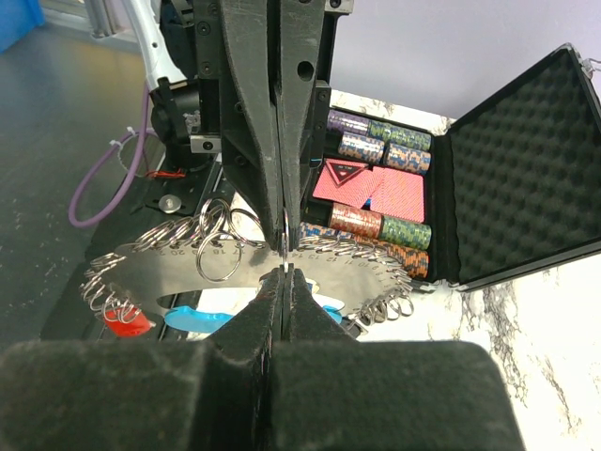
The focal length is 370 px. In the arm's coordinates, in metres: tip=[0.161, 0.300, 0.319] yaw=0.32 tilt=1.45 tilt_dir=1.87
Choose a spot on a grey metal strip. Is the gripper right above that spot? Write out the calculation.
Grey metal strip: pixel (170, 268)
Going straight down, the gripper lands at: (249, 395)
Gap right in the picture ≈ -0.051 m
Gap up in the picture ≈ 0.012 m
Picture right, in the arm's axes = (cos(yaw), sin(yaw)) = (cos(0.32), sin(0.32)) = (0.949, 0.315)
Picture up, in the arm's axes = (-sin(yaw), cos(yaw)) = (-0.315, 0.949)
Move = gap right × picture right + gap up × picture up = -0.051 × (0.949, 0.315) + 0.012 × (-0.315, 0.949) = (-0.052, -0.005) m
Goal = tip + move = (0.161, 0.300) + (-0.052, -0.005) = (0.109, 0.295) m
Length of the move = √((-0.052)² + (-0.005)²) = 0.052 m
Lined up (within 0.02 m)? 0.052 ≥ 0.02, so no
